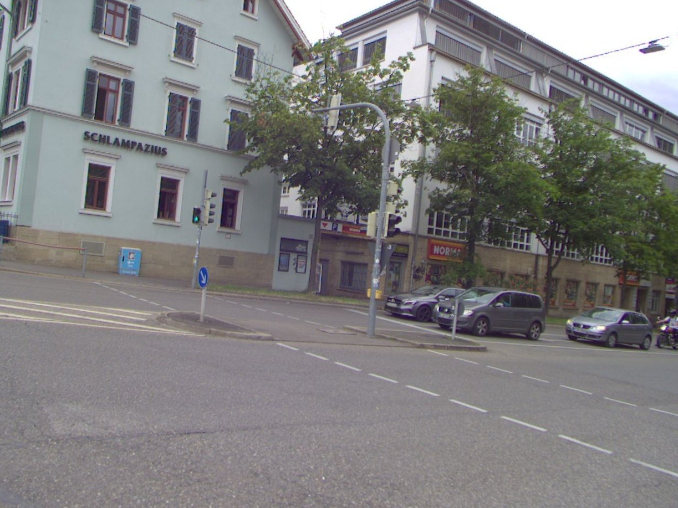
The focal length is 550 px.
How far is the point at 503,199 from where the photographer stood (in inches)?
1098

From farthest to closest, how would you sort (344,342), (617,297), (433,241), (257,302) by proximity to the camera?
(617,297)
(433,241)
(257,302)
(344,342)

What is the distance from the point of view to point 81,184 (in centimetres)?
2060

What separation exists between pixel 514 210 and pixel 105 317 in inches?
1078

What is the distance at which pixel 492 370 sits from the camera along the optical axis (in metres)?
11.1

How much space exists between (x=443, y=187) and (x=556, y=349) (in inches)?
701

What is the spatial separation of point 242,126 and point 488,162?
41.5ft

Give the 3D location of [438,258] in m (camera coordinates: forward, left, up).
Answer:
(34.41, -6.00, -0.24)

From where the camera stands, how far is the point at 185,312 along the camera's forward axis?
39.9 feet

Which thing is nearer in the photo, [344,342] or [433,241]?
[344,342]

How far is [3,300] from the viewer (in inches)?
396

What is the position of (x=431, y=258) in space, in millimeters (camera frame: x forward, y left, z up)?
(33998, -5513, -287)

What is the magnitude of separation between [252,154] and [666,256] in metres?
31.1

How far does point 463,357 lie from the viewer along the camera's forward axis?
12.5 meters

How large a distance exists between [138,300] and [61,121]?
32.8 feet

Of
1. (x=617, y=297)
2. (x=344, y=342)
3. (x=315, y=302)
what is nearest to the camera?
(x=344, y=342)

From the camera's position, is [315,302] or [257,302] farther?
[315,302]

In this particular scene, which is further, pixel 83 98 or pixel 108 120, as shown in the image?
pixel 108 120

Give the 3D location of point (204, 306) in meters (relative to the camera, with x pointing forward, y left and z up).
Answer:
(15.41, 3.87, -1.46)

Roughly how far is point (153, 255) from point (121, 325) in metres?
14.2

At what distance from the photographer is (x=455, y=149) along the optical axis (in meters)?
27.5

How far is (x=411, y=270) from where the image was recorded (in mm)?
33128

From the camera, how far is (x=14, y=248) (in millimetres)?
19077
